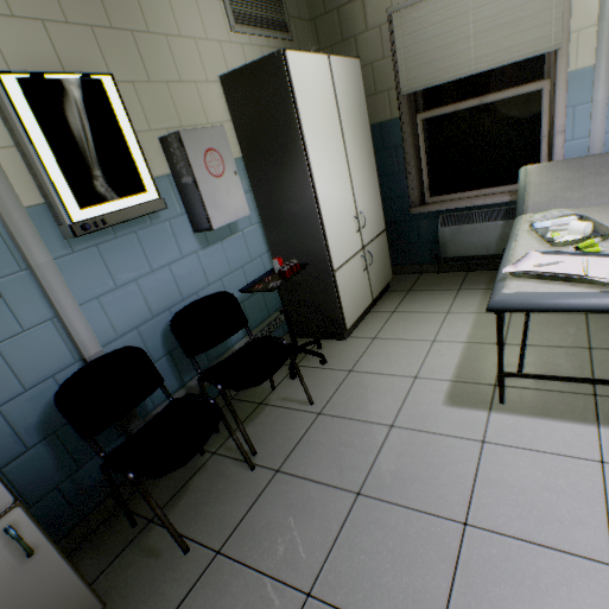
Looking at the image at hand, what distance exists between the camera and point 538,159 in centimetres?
346

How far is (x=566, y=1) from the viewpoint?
2.88 metres

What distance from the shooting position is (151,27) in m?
2.42

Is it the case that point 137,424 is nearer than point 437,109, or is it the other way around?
point 137,424

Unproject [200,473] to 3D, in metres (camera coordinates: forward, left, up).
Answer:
(2.22, 0.62, -1.01)

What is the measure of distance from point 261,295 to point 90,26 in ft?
6.22

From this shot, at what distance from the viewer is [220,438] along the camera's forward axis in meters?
2.47

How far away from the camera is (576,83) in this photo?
3.04m

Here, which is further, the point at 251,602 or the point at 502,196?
the point at 502,196

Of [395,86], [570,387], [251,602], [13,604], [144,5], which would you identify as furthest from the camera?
[395,86]

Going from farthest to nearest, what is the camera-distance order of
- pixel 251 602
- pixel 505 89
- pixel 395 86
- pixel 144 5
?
pixel 395 86 > pixel 505 89 > pixel 144 5 > pixel 251 602

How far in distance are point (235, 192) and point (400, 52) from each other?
2.14 metres

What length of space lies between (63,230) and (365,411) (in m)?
1.92

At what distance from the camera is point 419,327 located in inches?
126

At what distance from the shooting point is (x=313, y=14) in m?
3.82

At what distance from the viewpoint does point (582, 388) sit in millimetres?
2062

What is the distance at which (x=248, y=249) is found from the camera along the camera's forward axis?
3.10 metres

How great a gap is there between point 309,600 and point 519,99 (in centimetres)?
397

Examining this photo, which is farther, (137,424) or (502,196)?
(502,196)

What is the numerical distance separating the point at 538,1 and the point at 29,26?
10.9ft

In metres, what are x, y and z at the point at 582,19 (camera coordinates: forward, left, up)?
(2.89, -2.05, 2.08)

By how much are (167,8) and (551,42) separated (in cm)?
276

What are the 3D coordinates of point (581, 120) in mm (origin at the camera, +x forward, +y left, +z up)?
(3105, -2243, 1472)
